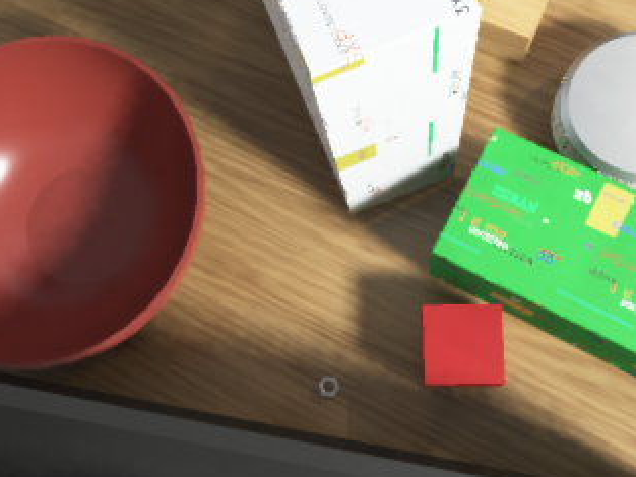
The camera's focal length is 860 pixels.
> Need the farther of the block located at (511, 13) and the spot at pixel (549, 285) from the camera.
block located at (511, 13)
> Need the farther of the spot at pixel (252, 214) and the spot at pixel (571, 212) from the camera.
spot at pixel (252, 214)
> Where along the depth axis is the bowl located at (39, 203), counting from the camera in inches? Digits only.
19.9
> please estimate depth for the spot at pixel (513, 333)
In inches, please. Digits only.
18.3
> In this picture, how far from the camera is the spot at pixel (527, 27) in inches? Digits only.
18.3
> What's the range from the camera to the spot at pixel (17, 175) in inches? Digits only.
19.9
